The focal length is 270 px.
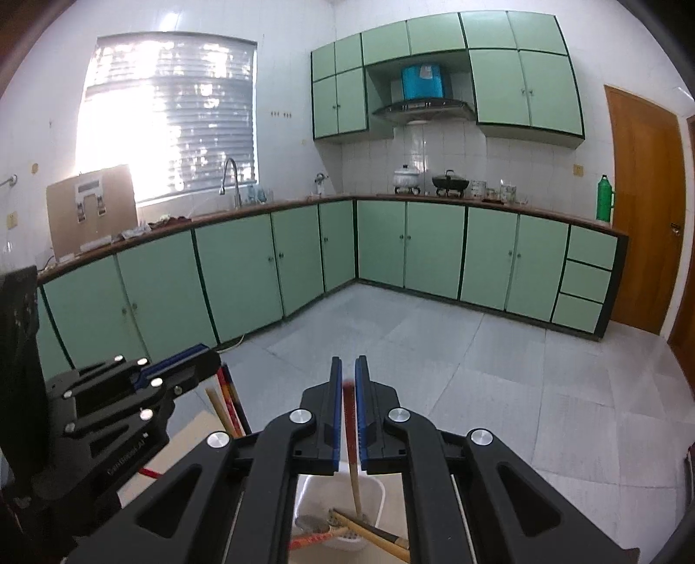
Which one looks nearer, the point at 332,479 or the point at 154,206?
the point at 332,479

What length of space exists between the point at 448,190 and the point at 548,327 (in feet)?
4.18

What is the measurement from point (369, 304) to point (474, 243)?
2.906 feet

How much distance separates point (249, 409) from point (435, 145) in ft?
7.92

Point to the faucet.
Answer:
[237, 195]

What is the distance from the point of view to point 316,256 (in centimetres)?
189.8

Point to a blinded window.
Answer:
(173, 116)

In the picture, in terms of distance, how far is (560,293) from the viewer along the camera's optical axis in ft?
4.44

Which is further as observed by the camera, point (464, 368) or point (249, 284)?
point (249, 284)

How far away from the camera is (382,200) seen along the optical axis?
1979 millimetres

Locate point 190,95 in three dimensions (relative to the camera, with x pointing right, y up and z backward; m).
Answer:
(-1.123, 1.430, -1.242)

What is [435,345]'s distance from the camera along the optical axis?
4.762ft

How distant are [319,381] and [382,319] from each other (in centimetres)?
69.6

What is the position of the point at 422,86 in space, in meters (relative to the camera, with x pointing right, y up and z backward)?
(0.604, 1.702, -1.609)

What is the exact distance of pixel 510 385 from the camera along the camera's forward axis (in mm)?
1074

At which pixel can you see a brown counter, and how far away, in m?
(435, 198), 1.722 m

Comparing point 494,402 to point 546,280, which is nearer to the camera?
point 494,402

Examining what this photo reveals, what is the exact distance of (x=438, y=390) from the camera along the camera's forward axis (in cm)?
112.7

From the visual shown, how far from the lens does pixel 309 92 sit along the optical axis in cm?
202.9

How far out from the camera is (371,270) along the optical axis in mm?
2296
